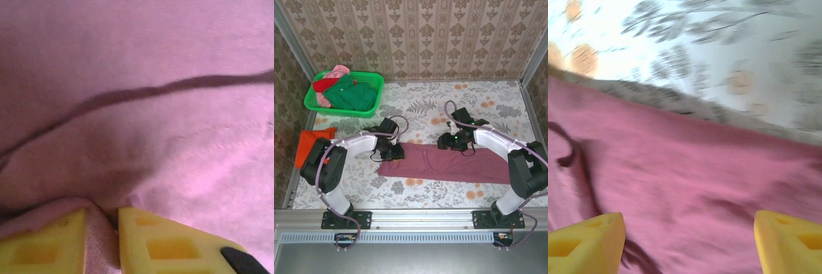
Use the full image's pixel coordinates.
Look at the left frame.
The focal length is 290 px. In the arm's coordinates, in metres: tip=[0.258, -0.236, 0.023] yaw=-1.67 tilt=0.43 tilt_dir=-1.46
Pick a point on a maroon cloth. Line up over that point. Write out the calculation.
Maroon cloth: at (102, 86)
Spot straight below the gripper: (102, 219)
Gap right in the image ≈ 0.004 m
Gap up in the image ≈ 0.044 m
Image right, in the arm's axes = (cos(yaw), sin(yaw)) = (cos(-1.67), sin(-1.67)) = (-0.099, -0.995)
Image up, in the arm's axes = (-sin(yaw), cos(yaw)) = (0.995, -0.099)
Move = gap right × image right + gap up × image up = 0.004 × (-0.099, -0.995) + 0.044 × (0.995, -0.099) = (0.043, -0.008) m
Goal = tip + move = (0.258, -0.236) + (0.043, -0.008) = (0.301, -0.244) m
Distance to move = √(0.043² + (-0.008)²) = 0.044 m
Lined up already (within 0.02 m)? 0.044 ≥ 0.02, so no
